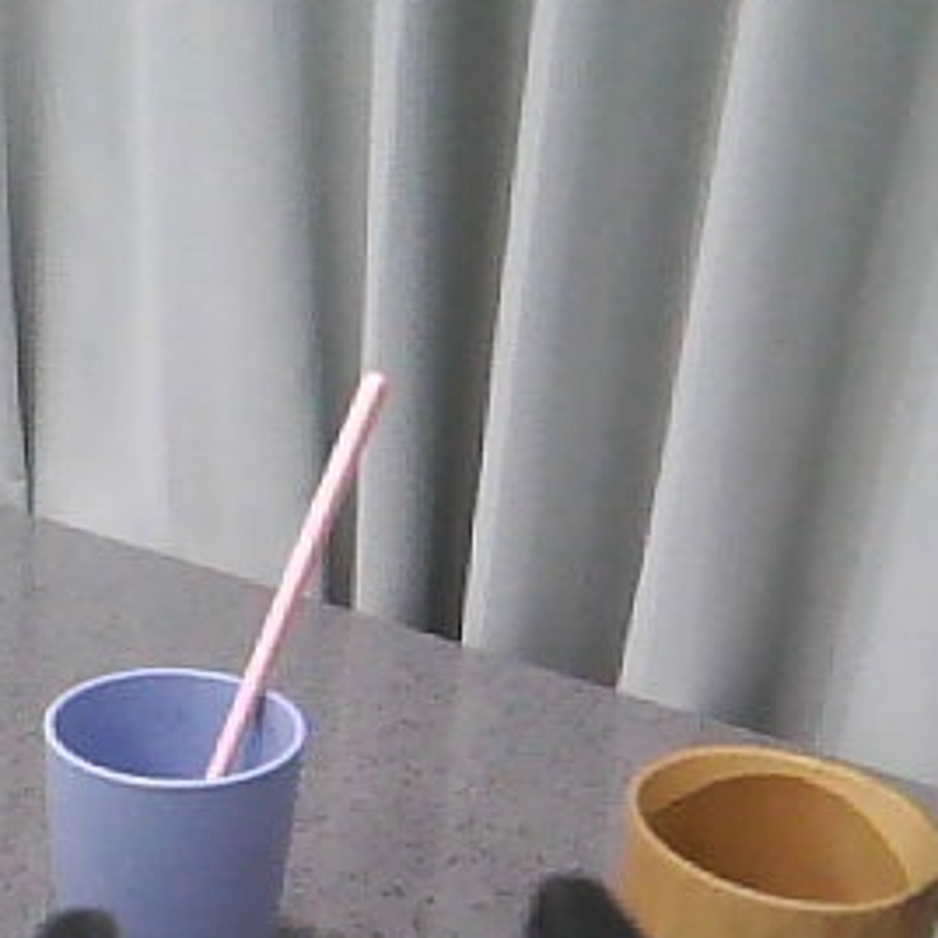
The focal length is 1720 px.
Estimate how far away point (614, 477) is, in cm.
83.2
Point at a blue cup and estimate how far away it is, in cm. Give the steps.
Pixel: (176, 852)
Opposite edges: (54, 864), (285, 864)
Apparent size = 285 - 54 = 231 px
Physical size: about 6.9 cm
Depth = focal length * physical size / apparent size = 1720 * 6.9 / 231 = 51.4 cm
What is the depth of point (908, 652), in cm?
74.8
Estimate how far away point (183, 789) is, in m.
0.482
